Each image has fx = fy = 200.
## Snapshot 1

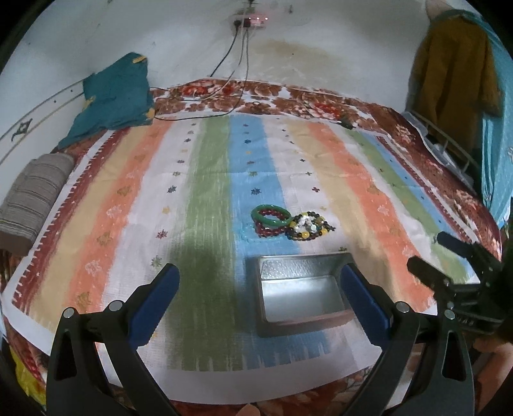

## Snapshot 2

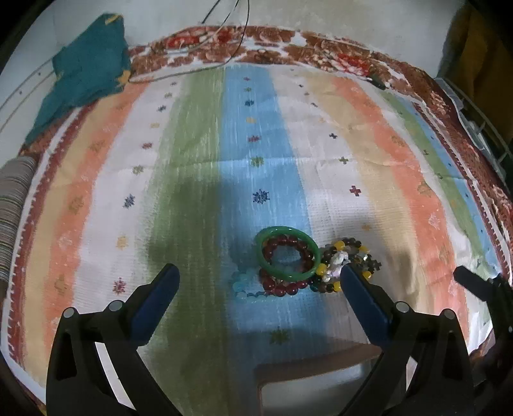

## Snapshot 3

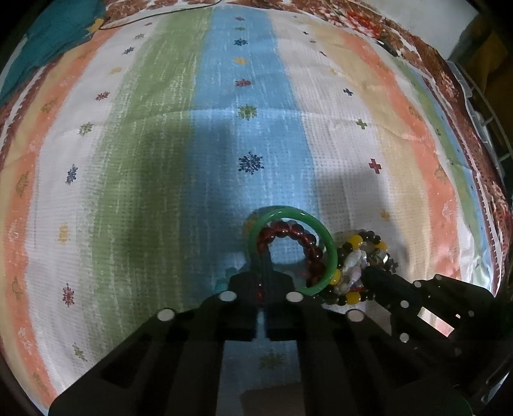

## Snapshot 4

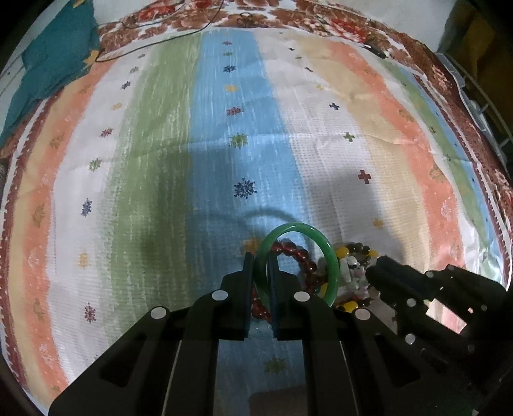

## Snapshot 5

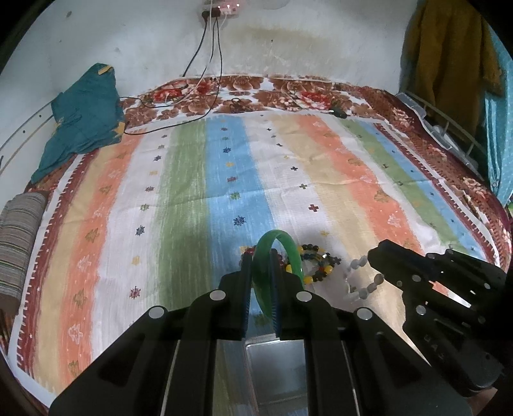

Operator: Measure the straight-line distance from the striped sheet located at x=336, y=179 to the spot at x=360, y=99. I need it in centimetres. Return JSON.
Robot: {"value_cm": 73}
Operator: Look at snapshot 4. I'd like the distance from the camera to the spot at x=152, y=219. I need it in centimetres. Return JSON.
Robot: {"value_cm": 17}
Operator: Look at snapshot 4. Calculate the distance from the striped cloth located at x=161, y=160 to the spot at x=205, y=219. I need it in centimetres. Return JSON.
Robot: {"value_cm": 9}
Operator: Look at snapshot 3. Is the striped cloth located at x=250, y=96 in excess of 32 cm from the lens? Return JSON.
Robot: {"value": false}
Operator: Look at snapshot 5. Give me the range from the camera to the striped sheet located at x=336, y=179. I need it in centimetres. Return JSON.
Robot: {"value_cm": 44}
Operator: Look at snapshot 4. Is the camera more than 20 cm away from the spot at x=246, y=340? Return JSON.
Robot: {"value": false}
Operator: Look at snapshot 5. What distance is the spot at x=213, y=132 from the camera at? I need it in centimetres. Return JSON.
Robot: {"value_cm": 56}
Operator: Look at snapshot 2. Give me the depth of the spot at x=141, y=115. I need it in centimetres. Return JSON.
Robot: {"value_cm": 34}
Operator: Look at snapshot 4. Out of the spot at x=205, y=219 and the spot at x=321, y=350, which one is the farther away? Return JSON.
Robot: {"value": "spot at x=205, y=219"}
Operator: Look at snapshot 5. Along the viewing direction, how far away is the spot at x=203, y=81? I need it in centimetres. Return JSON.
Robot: {"value_cm": 77}
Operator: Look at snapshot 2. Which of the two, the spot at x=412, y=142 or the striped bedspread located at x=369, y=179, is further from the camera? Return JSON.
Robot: {"value": "spot at x=412, y=142"}
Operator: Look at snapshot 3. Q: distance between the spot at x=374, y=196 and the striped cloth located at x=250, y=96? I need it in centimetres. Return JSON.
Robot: {"value_cm": 18}
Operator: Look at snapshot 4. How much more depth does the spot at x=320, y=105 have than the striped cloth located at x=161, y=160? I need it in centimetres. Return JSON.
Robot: {"value_cm": 5}
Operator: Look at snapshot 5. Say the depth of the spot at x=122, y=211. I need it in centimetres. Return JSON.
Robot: {"value_cm": 34}
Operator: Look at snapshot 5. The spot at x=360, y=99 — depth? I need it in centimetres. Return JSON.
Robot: {"value_cm": 82}
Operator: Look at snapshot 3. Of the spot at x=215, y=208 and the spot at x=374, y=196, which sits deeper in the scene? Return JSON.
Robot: {"value": "spot at x=374, y=196"}
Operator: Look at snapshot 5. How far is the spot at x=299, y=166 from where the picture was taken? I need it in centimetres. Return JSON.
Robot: {"value_cm": 46}
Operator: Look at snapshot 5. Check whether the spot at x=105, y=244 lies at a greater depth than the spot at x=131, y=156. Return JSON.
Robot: {"value": false}
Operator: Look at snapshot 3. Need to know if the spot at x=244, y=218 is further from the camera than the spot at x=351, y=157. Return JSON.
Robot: {"value": false}
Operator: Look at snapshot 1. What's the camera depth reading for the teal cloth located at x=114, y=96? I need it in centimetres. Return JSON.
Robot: {"value_cm": 58}
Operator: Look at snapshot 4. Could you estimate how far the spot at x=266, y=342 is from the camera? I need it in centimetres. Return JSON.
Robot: {"value_cm": 15}
